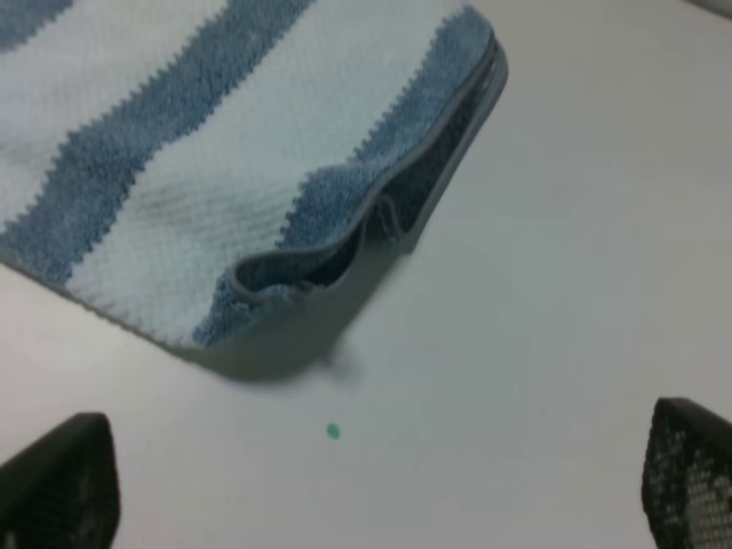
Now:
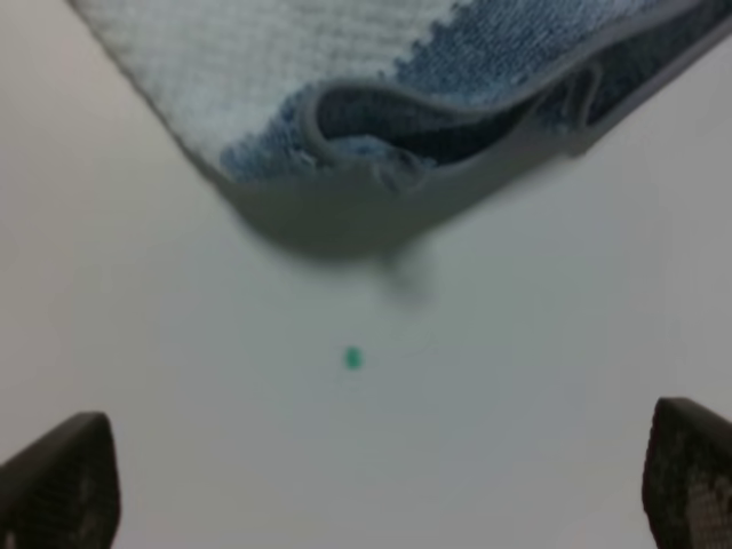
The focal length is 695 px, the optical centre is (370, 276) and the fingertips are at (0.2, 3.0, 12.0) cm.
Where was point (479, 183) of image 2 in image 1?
[360, 292]
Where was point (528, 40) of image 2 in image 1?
[341, 200]
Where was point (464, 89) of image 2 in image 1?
[321, 240]
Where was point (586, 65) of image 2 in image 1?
[380, 200]
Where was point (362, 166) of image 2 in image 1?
[276, 297]
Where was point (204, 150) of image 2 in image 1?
[181, 339]
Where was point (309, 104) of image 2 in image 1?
[230, 275]
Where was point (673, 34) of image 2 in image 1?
[429, 166]
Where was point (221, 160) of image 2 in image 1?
[194, 338]
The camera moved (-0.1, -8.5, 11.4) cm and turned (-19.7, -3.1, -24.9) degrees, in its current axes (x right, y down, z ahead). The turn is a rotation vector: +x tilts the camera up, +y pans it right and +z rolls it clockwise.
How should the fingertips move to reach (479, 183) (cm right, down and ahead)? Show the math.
Same point in image 1: (360, 292)
Lens distortion: small
With the camera's turn undone = (360, 292) rotated by (19.7, 3.1, 24.9) degrees = (445, 55)
Disparity in y = 55 - 183 = -128 px
Pixels from centre = 55 - 276 = -221 px
Depth = (focal length · move down - pixels from centre · move ahead) / disparity = (695 · (-8.5) - (-221) · 11.4) / (-128) = (-5907.5 - (-2519.4)) / (-128) = -3388.1 / (-128) = 26.5 cm
Right of the camera = (x - centre x) · depth / focal length = (479 - 370) · 26.5 / 695 = 4.2 cm
Down from the camera = (y - centre y) · depth / focal length = (183 - 276) · 26.5 / 695 = -3.5 cm
From the fingertips = (right, down, depth) - fingertips = (4.2, -3.5, 26.5) - (0.2, 3.0, 12.0) = (4.0, -6.5, 14.5) cm
If I closed now, would that point be between the fingertips? no
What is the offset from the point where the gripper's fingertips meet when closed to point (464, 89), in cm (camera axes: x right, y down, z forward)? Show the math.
Same point in image 1: (321, 240)
Lens distortion: small
With the camera's turn undone = (321, 240) rotated by (19.7, 3.1, 24.9) degrees = (431, -17)
Disparity in y = -17 - 89 = -106 px
Pixels from centre = -17 - 276 = -293 px
Depth = (focal length · move down - pixels from centre · move ahead) / disparity = (695 · (-8.5) - (-293) · 11.4) / (-106) = (-5907.5 - (-3340.2)) / (-106) = -2567.3 / (-106) = 24.2 cm
Right of the camera = (x - centre x) · depth / focal length = (464 - 370) · 24.2 / 695 = 3.3 cm
Down from the camera = (y - centre y) · depth / focal length = (89 - 276) · 24.2 / 695 = -6.5 cm
From the fingertips = (right, down, depth) - fingertips = (3.3, -6.5, 24.2) - (0.2, 3.0, 12.0) = (3.1, -9.5, 12.2) cm
If I closed now, would that point be between the fingertips? no
